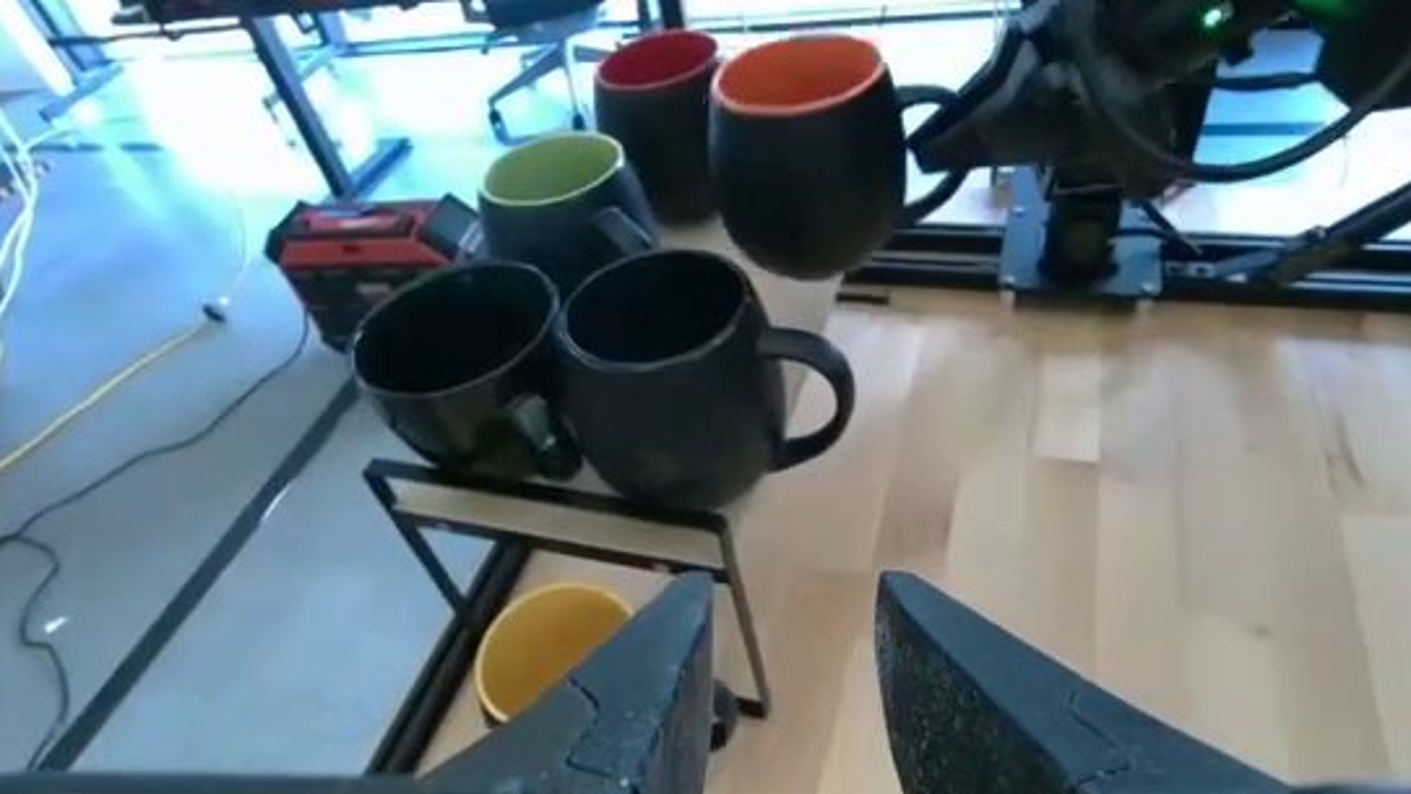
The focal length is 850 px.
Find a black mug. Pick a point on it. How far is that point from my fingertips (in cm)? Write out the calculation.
Where the fingertips would meet: at (791, 603), depth ~ 11.0 cm
Black mug: at (680, 391), depth ~ 34.6 cm
Forward = object depth - fingertip depth = 34.6 - 11.0 = 23.6 cm
Right of the fingertips ~ -2.3 cm
Down from the fingertips ~ -4.5 cm
Straight-line distance = sqrt(forward**2 + right**2 + down**2) = sqrt(23.6**2 + (-2.3)**2 + (-4.5)**2) = 24.1 cm
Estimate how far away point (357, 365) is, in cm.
40.0
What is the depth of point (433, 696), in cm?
53.1
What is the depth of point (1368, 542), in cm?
51.6
